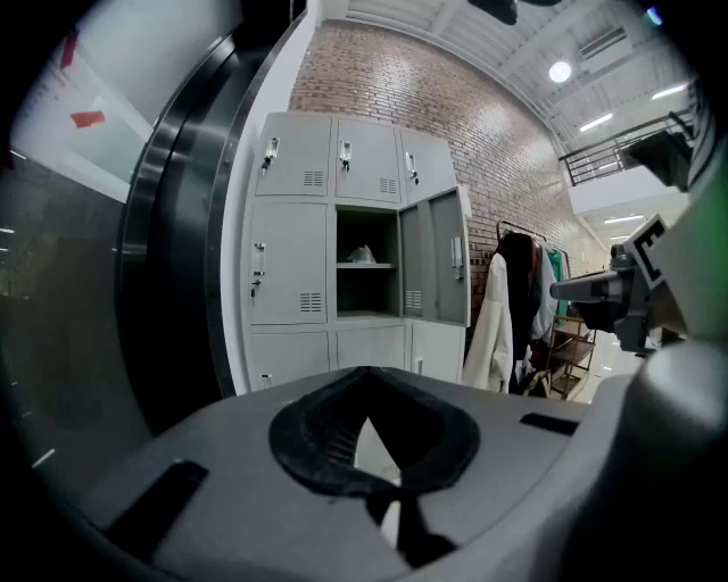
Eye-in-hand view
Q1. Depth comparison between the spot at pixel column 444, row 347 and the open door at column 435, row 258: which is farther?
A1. It's the spot at pixel column 444, row 347.

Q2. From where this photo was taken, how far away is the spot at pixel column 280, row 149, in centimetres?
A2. It's about 51.0 cm away.

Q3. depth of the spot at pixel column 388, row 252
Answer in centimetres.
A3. About 70.5 cm.

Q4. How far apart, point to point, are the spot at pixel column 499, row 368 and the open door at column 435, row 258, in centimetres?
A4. 96.1 cm or so.

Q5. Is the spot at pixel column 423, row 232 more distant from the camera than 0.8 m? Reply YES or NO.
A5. NO.

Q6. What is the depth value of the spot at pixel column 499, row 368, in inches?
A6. Approximately 34.9 in.

